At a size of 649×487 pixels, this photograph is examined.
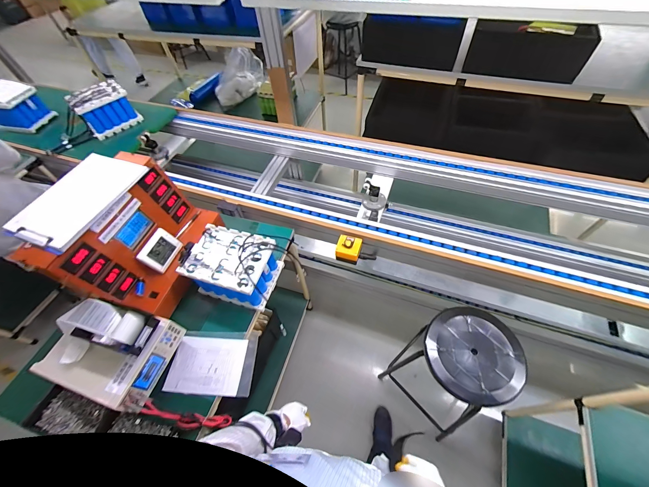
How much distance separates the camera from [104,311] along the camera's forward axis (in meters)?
0.689

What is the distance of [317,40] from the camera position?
155.5cm

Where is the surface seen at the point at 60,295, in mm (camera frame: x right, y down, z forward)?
(-1460, 290, 1527)

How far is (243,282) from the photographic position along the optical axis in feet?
2.486

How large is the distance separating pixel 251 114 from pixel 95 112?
905 mm

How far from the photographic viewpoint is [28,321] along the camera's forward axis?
1.427 metres

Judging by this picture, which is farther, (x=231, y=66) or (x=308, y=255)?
(x=231, y=66)

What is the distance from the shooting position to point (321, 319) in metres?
1.711

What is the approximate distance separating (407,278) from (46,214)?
1315 millimetres

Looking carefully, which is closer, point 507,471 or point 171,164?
point 507,471

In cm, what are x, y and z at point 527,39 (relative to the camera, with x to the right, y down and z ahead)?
(67.7, -68.1, 91.9)

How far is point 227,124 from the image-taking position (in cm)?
150.7

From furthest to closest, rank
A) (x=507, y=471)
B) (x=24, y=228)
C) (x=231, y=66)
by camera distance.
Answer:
(x=231, y=66), (x=507, y=471), (x=24, y=228)

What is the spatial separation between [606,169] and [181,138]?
199.5 cm

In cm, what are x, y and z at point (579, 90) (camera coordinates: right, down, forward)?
(85.3, -51.1, 92.0)

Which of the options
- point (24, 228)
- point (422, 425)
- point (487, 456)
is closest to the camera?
point (24, 228)

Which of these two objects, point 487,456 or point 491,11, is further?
point 487,456

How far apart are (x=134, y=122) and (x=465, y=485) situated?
2.372 metres

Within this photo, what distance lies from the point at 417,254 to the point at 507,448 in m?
0.838

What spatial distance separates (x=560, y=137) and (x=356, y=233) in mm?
976

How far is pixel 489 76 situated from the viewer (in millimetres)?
1006

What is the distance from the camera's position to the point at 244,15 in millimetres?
1277

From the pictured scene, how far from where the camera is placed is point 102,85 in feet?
4.389
